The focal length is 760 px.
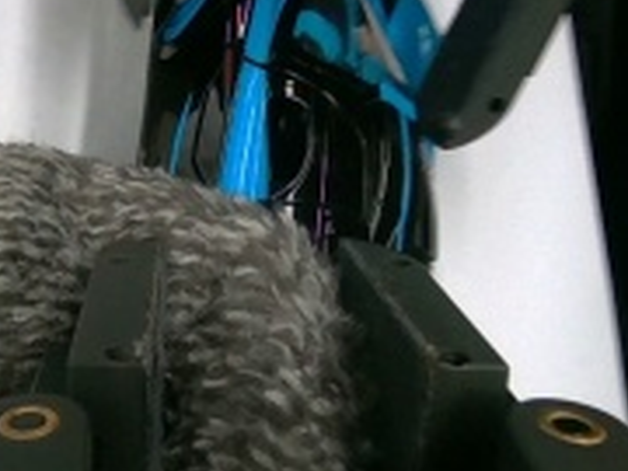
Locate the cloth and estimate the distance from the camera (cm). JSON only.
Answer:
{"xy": [214, 409], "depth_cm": 8.8}

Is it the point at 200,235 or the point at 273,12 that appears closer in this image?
the point at 200,235

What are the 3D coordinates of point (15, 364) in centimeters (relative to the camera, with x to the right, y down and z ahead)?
(-3.9, 1.7, 9.4)

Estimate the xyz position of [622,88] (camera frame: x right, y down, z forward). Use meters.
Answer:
(0.121, -0.059, 0.330)

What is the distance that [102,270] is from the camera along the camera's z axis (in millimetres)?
90

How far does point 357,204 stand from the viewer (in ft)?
0.485

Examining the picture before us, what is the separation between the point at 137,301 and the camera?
3.22 inches

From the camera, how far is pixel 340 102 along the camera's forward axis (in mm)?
153

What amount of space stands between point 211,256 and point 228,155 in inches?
1.67

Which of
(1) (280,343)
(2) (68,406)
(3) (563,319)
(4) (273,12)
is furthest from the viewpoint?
(3) (563,319)

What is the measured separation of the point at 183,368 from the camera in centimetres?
9.1

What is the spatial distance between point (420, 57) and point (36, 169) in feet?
0.340

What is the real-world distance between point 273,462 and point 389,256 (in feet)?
0.099

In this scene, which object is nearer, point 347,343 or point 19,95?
point 347,343

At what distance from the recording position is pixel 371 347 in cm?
9.1

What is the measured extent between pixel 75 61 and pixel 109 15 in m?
0.015

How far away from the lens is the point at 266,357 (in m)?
0.089

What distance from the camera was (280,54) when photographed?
150mm
